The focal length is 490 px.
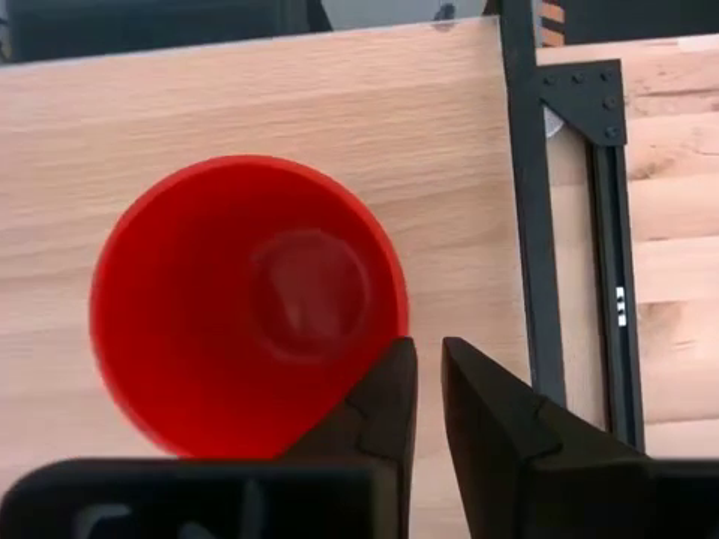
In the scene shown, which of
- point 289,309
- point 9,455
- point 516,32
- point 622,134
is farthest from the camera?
point 622,134

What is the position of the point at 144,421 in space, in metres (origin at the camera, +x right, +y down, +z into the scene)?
(-0.058, 0.041, 0.134)

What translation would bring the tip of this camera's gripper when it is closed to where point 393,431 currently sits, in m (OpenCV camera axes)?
(-0.013, 0.003, -0.043)

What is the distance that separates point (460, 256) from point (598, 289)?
19.2 centimetres

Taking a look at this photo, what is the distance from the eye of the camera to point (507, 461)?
64mm

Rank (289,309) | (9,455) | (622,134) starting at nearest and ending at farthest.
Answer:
1. (289,309)
2. (9,455)
3. (622,134)

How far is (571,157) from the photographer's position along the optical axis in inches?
13.66

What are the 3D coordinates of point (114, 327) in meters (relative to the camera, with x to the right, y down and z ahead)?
(-0.069, 0.016, 0.141)

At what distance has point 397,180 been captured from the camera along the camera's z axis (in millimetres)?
220

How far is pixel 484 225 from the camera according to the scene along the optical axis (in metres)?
0.22

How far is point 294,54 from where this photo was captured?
22.2 cm

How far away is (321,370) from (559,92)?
0.26 metres

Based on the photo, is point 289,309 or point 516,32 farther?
point 289,309

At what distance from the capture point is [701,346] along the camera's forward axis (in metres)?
0.35

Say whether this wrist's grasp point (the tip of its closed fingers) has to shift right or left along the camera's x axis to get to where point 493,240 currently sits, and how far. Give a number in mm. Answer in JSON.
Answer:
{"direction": "right", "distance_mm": 44}

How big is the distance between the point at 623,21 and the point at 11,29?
1.22 metres

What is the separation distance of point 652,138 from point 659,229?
0.227ft

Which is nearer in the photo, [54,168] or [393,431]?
[393,431]

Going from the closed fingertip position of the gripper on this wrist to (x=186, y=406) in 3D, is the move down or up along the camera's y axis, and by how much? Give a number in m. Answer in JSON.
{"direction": "down", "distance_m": 0.023}

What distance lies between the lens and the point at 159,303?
0.16 m

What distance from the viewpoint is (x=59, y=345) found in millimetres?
233

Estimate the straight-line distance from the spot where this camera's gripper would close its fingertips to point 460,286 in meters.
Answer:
0.12

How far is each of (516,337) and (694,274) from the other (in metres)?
0.23

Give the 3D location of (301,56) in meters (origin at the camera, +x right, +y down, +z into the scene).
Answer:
(-0.026, -0.097, 0.222)

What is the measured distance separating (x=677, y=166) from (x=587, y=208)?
3.05 inches

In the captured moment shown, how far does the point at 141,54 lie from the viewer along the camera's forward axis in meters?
0.23

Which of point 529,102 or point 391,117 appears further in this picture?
point 391,117
